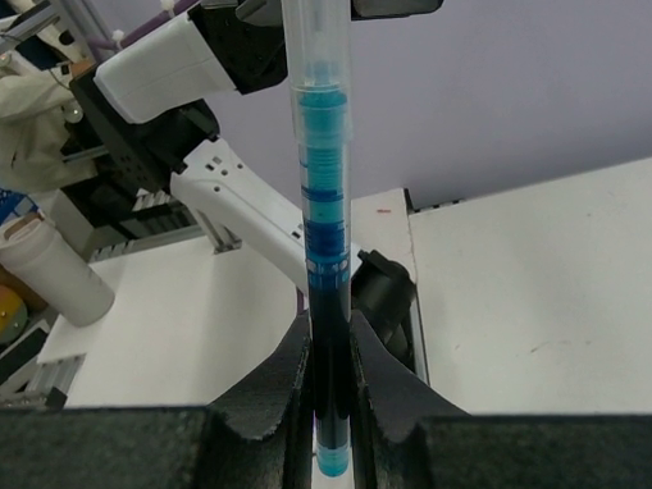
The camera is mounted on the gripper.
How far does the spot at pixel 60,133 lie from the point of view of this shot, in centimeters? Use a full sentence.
The z-distance from the camera to the spot at pixel 60,133 is 142.0 cm.
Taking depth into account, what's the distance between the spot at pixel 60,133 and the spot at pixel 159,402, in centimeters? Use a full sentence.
The estimated distance from the spot at pixel 159,402 to the spot at pixel 60,133 is 106.8 cm.
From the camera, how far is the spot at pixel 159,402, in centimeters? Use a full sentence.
Looking through the camera, the spot at pixel 159,402 is about 64.7 cm away.
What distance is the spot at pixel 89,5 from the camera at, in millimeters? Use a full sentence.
Along the camera's viewing axis, the spot at pixel 89,5 is 598 mm out.
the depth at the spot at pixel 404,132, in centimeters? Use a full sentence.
Seen from the camera, the spot at pixel 404,132 lies at a depth of 71.1 cm.
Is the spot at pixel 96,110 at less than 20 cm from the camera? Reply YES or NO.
NO
